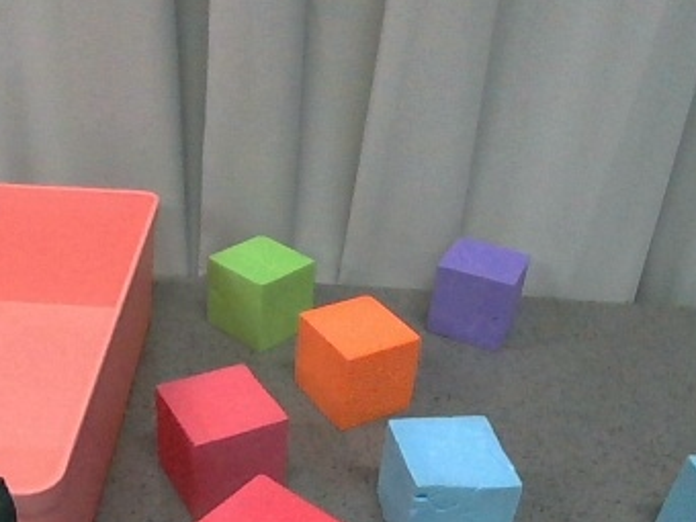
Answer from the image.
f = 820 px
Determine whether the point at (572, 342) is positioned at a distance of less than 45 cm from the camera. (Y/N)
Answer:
N
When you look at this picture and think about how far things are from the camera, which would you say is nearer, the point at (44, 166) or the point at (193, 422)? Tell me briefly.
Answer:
The point at (193, 422), it seems.
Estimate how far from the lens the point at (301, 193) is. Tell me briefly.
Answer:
70.6 cm or so.
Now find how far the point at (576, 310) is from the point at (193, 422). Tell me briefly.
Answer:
About 42.0 cm.
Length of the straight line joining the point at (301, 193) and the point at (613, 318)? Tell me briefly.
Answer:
29.4 cm or so.
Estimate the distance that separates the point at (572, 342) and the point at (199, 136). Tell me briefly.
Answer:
Close to 35.2 cm.
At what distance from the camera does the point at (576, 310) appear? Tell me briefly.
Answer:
Around 74.8 cm.
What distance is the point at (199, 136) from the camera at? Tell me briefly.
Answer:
It's 67.7 cm away.
